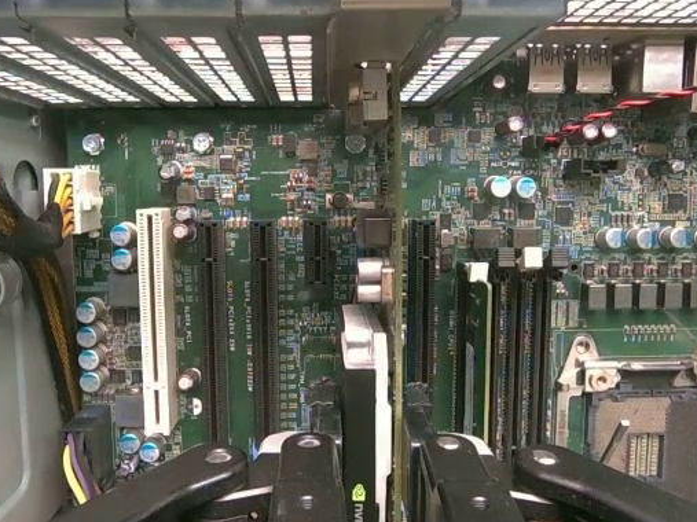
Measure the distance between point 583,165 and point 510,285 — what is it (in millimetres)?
54

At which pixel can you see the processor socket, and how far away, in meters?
[645, 415], 0.227 meters

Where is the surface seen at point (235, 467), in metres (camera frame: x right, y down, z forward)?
(-0.020, 0.038, 0.099)

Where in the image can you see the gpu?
(366,381)

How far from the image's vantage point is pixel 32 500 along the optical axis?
0.627 feet

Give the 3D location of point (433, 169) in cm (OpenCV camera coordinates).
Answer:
(3.3, -3.6, 21.2)

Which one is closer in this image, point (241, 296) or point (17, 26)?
point (17, 26)

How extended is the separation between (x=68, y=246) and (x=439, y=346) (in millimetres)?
150

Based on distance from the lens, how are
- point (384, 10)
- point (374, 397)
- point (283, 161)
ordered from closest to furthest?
point (384, 10) < point (374, 397) < point (283, 161)

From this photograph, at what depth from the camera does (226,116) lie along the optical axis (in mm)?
204

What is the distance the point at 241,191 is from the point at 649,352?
178 millimetres

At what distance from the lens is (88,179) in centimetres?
19.3

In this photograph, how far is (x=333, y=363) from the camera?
218 millimetres

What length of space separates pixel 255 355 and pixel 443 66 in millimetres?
132

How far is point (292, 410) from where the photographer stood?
8.66 inches

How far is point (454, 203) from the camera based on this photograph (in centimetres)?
21.4

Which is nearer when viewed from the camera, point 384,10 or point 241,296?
point 384,10

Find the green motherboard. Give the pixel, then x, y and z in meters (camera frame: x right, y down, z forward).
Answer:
(310, 183), at (-0.015, -0.030, 0.210)

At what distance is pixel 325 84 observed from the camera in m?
0.17

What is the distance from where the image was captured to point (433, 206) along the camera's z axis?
0.701ft
